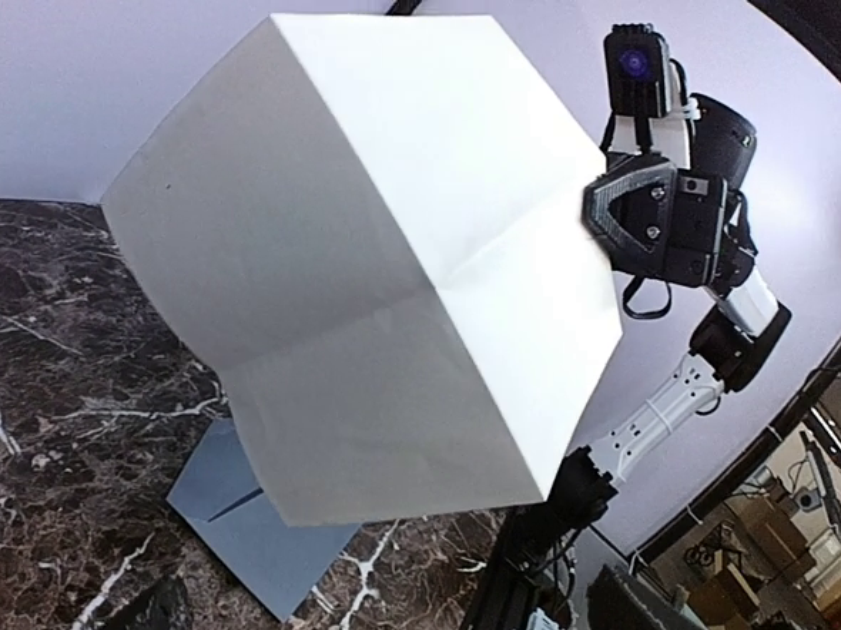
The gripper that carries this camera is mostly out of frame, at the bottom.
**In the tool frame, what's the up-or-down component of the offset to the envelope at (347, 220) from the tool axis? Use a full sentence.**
From the hand camera's perspective, the envelope at (347, 220) is offset from the gripper centerline by 2.5 in up.

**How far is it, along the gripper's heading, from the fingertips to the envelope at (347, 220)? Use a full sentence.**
The forward distance from the fingertips along the approach axis to the envelope at (347, 220) is 3.4 in.

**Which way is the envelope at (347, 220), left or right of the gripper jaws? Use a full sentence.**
In this image, the envelope at (347, 220) sits on the gripper's left.

